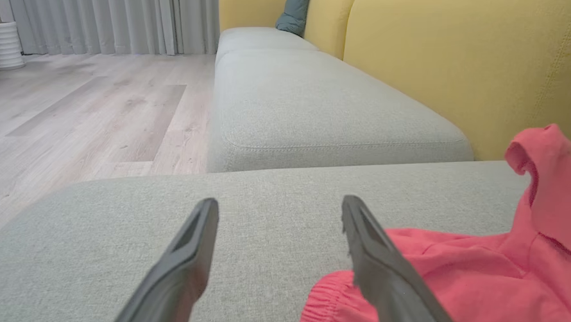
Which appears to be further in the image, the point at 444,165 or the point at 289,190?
the point at 444,165

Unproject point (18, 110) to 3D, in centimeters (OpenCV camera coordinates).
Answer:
(-150.0, -28.8, 170.1)

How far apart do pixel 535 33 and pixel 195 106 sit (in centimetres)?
163.9

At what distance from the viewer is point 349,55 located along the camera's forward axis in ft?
5.030

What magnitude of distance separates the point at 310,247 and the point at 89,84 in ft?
8.236

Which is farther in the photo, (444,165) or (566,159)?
(444,165)

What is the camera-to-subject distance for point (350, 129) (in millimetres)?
647

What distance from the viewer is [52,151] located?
49.87 inches

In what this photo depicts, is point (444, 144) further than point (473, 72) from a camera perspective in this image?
No

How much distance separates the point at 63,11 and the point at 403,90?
3633 mm

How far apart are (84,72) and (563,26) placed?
9.797 ft

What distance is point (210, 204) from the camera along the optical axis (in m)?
0.095

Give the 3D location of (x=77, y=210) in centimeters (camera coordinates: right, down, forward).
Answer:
(-23.4, 5.5, 34.0)

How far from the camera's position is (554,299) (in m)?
0.168

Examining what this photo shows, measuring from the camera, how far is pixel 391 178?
1.369 ft

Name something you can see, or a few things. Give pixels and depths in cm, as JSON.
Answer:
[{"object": "teal cushion", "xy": [296, 6], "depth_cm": 228.2}, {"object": "pale wooden floor", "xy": [28, 121], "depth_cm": 155.3}, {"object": "white ribbed cylinder", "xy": [5, 45], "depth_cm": 251.5}, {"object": "yellow backrest", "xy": [509, 50], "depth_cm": 65.0}]

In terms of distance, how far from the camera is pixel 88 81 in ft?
7.559

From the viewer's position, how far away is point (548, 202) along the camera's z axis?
193 millimetres
